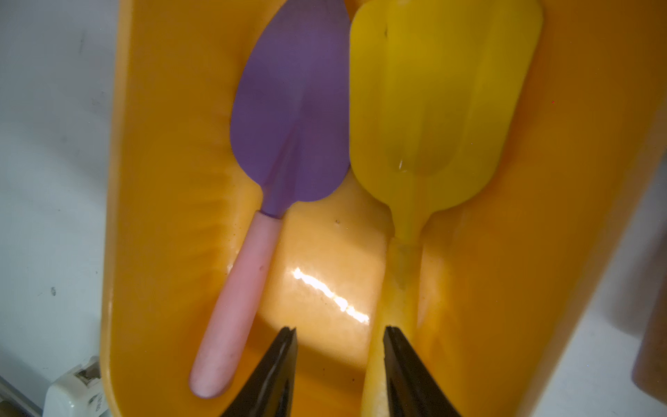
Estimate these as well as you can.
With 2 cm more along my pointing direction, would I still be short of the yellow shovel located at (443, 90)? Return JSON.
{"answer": true}
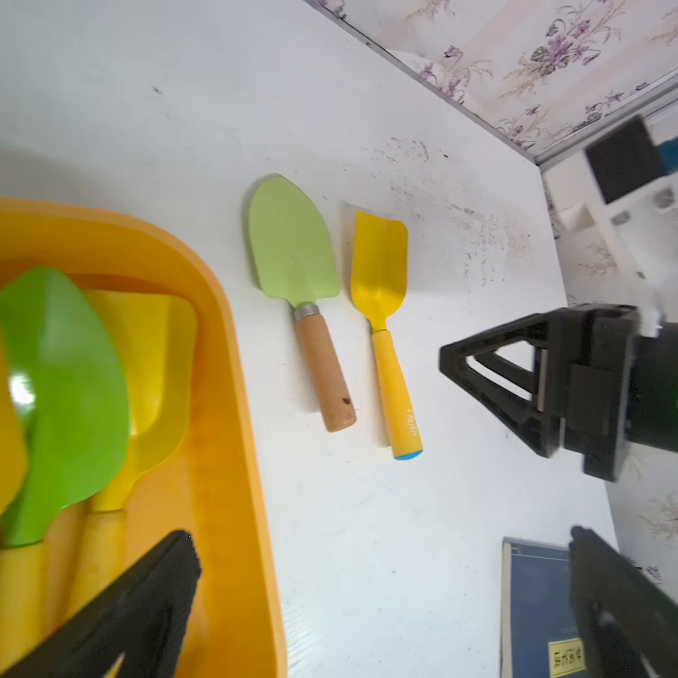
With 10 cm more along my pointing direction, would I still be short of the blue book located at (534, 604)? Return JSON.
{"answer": true}
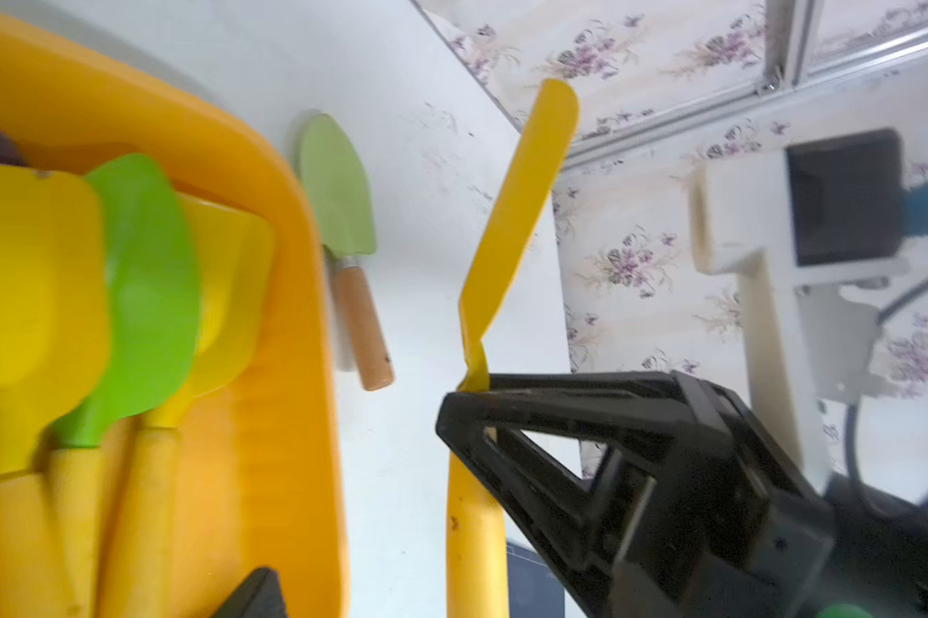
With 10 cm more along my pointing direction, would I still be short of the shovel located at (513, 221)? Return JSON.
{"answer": false}
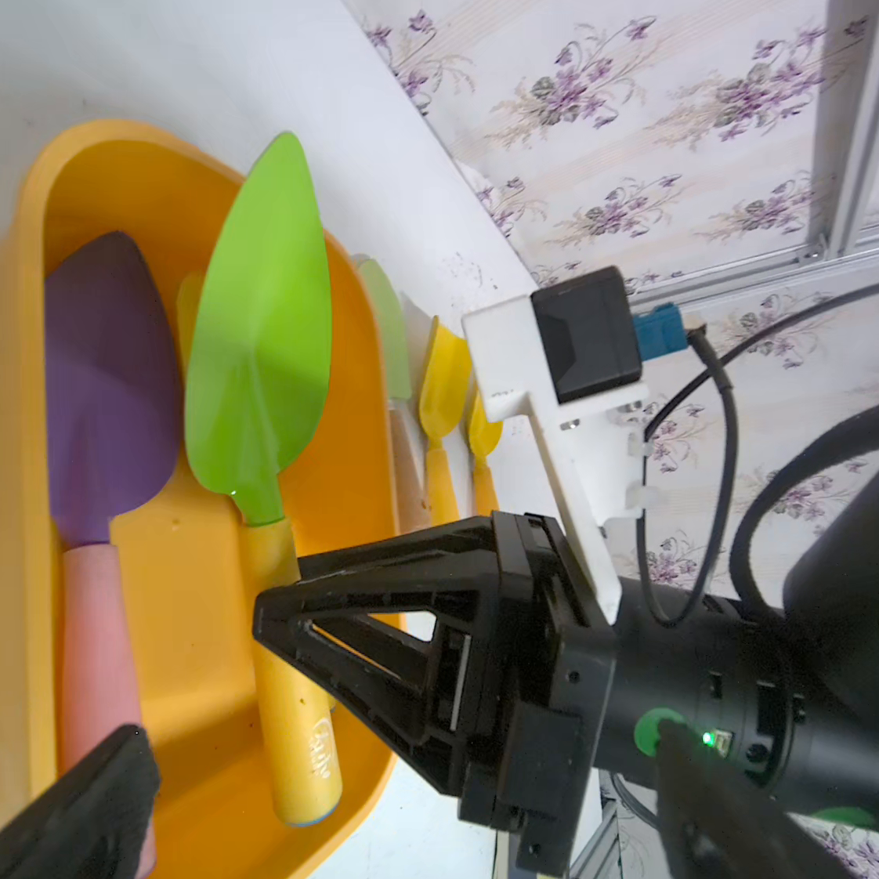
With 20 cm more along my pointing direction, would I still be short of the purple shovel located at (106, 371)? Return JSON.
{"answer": false}
